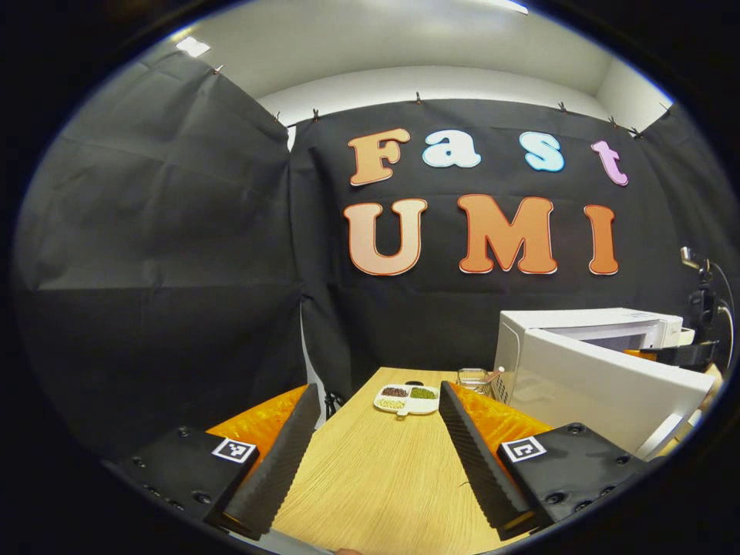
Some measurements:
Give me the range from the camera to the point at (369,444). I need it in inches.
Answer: 14.6 inches from the camera.
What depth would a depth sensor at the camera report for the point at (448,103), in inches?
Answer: Approximately 34.0 inches.
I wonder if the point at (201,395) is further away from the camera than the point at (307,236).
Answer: No.
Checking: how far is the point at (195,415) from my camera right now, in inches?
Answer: Its depth is about 17.4 inches.
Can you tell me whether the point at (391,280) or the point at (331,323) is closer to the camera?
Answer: Pretty sure it's the point at (391,280).
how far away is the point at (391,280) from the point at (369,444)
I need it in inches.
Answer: My estimate is 25.3 inches.
